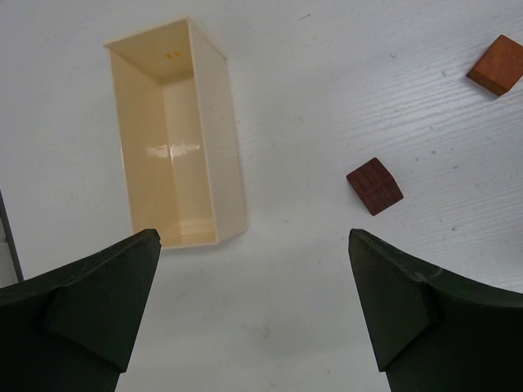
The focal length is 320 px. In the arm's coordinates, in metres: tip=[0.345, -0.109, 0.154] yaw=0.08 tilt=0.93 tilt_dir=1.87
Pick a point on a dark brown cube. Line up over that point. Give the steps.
Dark brown cube: pixel (374, 185)
Where the gripper would land: (301, 219)
Gap right in the image ≈ 0.060 m
Gap up in the image ≈ 0.028 m
Image right, in the arm's axes = (cos(yaw), sin(yaw)) = (cos(0.08), sin(0.08)) = (0.997, 0.080)
Image up, in the arm's axes = (-sin(yaw), cos(yaw)) = (-0.080, 0.997)
Move = gap right · image right + gap up · image up = 0.060 · (0.997, 0.080) + 0.028 · (-0.080, 0.997) = (0.058, 0.033) m
Goal = tip + move = (0.345, -0.109) + (0.058, 0.033) = (0.403, -0.076) m
Length of the move = √(0.058² + 0.033²) = 0.067 m
Already lined up (within 0.02 m)? 0.067 ≥ 0.02, so no
